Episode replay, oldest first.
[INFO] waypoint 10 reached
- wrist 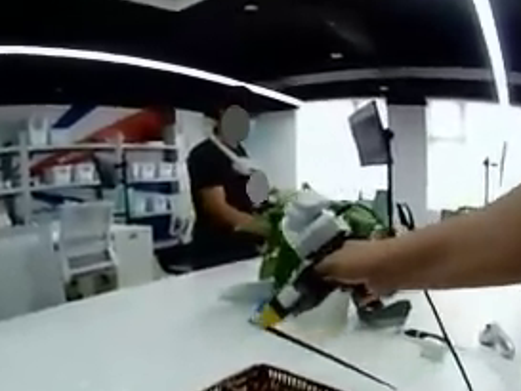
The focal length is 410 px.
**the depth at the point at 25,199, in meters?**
4.70 metres.

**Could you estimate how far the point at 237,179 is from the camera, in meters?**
1.80 metres.

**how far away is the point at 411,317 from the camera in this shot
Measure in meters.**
1.04 metres.

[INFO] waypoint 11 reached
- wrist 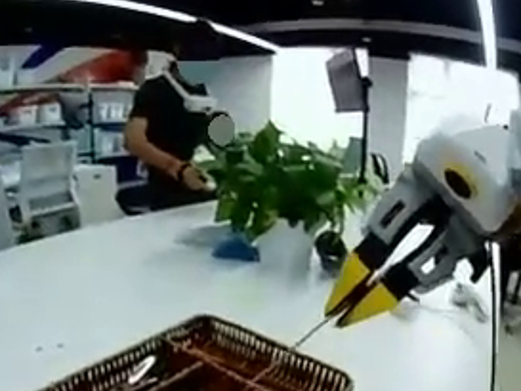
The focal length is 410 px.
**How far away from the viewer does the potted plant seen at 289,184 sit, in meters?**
0.85 metres.

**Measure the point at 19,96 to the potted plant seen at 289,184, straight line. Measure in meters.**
5.18 metres.

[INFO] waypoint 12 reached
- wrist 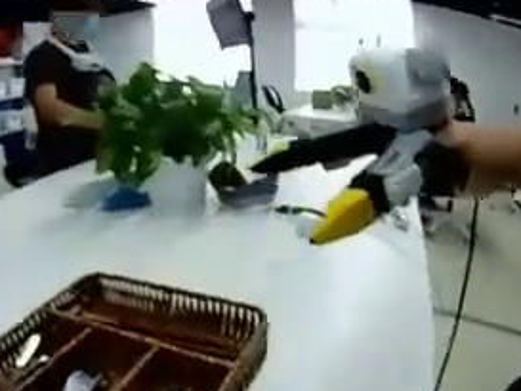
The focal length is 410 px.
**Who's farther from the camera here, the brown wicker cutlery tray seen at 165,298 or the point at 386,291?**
The point at 386,291.

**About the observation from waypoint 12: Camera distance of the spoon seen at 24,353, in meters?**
0.36 metres.

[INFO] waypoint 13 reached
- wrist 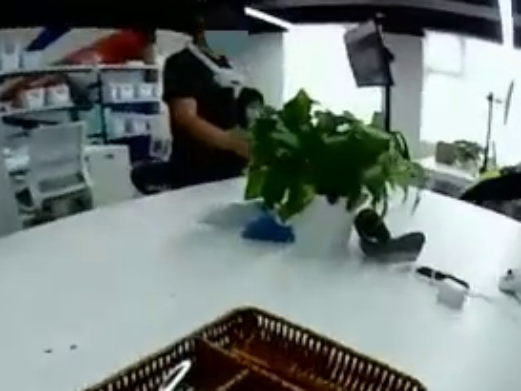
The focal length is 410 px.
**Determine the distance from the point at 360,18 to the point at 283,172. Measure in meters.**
5.33 metres.

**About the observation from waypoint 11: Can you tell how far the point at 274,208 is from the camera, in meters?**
0.88 metres.

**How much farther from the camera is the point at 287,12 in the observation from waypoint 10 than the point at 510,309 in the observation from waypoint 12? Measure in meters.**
1.89 metres.

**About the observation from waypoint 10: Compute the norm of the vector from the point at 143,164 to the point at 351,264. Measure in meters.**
5.88 metres.

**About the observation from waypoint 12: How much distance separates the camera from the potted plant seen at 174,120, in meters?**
0.75 metres.

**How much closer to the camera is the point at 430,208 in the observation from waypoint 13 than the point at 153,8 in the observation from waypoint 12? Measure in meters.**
4.12 metres.

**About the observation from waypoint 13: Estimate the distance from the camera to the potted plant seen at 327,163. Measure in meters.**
0.75 metres.

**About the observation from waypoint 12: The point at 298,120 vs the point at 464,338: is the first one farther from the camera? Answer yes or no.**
Yes.

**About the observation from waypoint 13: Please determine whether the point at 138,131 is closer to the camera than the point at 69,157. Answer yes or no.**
No.

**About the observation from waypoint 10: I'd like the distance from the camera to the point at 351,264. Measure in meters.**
0.46 metres.

